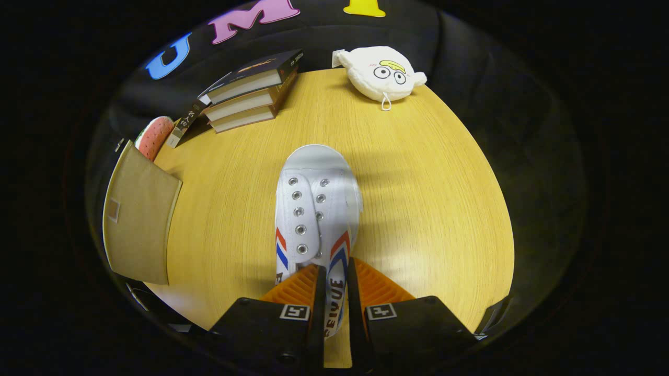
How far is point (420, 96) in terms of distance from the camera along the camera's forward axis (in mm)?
299

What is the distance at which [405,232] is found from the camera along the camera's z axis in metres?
0.184

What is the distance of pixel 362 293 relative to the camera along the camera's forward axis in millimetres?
90

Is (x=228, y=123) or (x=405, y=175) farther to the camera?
(x=228, y=123)

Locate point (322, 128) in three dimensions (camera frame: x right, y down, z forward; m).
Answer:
(-0.028, -0.130, 0.275)

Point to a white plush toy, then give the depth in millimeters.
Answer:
[381,73], 225 millimeters

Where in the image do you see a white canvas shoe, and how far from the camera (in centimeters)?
(316, 209), 15.5 centimeters

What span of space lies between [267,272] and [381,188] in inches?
7.45

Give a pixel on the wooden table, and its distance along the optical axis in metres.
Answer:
(428, 209), 0.192 metres

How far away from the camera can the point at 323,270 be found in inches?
5.00

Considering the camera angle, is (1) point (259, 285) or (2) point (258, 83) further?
(2) point (258, 83)

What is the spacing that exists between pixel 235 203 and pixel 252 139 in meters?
0.149

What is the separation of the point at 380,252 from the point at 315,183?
111 mm

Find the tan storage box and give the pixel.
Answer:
[138,224]

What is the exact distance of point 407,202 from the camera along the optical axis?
7.85 inches

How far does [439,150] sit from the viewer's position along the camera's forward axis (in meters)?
0.228

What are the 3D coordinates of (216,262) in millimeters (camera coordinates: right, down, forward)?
(-183, 116, 188)

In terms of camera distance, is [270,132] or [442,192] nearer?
[442,192]

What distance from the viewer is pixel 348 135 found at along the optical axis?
26.1cm

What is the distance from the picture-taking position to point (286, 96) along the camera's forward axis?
349 millimetres

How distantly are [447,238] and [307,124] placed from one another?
30.4 cm
